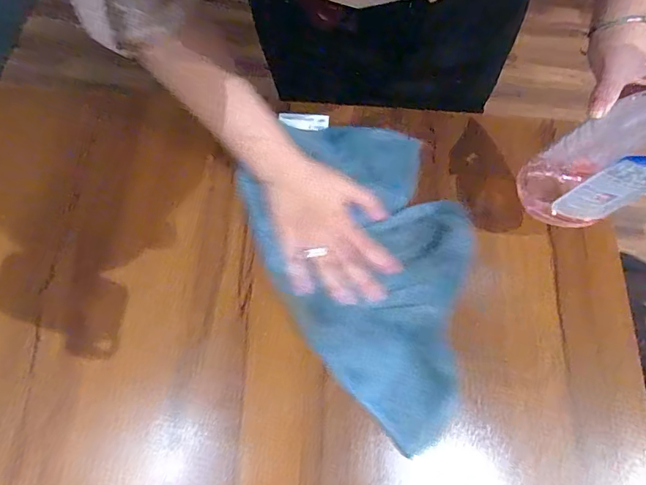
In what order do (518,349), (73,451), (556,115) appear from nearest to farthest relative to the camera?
(73,451) < (518,349) < (556,115)

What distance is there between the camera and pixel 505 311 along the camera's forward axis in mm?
473

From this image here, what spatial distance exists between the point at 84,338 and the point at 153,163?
20.7 centimetres

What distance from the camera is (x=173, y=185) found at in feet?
1.704

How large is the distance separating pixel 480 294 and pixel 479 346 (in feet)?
0.176

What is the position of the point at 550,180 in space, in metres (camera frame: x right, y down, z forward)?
(0.218, -0.059, 0.429)

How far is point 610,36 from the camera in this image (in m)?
0.372

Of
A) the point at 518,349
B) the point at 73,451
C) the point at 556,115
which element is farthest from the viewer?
the point at 556,115

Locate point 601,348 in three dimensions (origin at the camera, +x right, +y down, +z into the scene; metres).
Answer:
(0.295, 0.112, 0.475)

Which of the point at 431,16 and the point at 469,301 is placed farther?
the point at 431,16

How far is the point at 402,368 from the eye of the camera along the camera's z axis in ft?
1.471

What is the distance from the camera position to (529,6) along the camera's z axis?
0.655m

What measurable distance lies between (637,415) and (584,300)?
0.120 m

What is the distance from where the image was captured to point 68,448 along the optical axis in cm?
41.8

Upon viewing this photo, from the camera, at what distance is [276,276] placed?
47.7 centimetres

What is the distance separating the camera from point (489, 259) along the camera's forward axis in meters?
0.484

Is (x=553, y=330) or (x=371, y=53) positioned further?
(x=371, y=53)

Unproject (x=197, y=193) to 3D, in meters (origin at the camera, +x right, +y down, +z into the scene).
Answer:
(-0.145, -0.057, 0.516)

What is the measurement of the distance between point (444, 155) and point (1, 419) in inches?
21.65

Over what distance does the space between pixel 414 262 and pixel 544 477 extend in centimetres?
23.4

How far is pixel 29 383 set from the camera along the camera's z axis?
0.441 m

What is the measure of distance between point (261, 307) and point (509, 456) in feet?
0.916

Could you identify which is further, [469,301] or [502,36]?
[502,36]
